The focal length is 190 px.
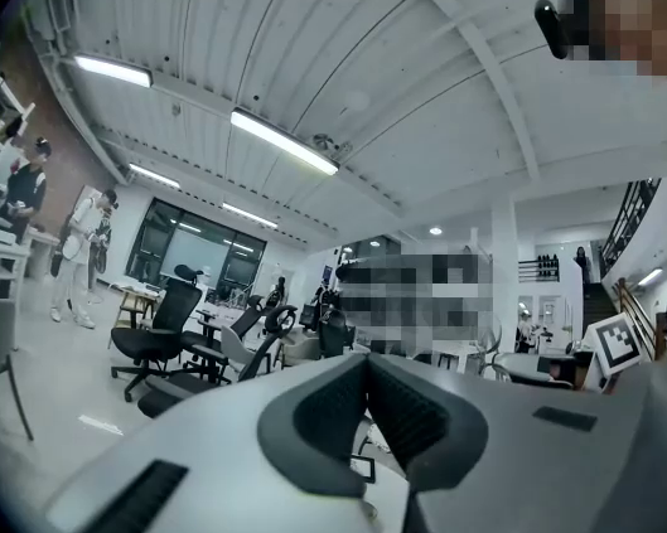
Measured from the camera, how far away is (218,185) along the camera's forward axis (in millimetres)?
3230

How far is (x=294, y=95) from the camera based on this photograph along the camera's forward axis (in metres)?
1.447

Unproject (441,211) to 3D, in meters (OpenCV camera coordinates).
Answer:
(1.432, -0.750, 2.221)

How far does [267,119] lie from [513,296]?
3133mm

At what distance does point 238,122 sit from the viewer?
1.452 metres

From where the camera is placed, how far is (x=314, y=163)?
1.849 meters

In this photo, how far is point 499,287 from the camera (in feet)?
4.473

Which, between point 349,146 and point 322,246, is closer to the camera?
point 349,146

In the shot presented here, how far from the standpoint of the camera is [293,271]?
5065mm

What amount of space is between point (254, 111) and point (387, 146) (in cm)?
153.3

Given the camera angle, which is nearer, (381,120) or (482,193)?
(381,120)

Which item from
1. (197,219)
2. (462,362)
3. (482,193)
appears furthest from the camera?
(197,219)

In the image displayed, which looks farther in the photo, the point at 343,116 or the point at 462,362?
the point at 343,116

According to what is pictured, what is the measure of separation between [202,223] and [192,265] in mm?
1038

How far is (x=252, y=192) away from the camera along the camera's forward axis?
11.508ft

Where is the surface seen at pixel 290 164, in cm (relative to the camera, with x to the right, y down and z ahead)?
(-63.2, -143.2, 249.5)

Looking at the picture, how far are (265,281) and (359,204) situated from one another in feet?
10.084

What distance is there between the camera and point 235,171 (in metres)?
2.946

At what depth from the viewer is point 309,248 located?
523.8 centimetres

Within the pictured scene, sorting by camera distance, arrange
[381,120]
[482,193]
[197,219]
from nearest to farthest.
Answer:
[381,120] → [482,193] → [197,219]

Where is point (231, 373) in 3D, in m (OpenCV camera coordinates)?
(-1.290, 1.313, 2.090)

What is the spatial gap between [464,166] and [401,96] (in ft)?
3.488

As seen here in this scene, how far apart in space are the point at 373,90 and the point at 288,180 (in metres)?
1.979
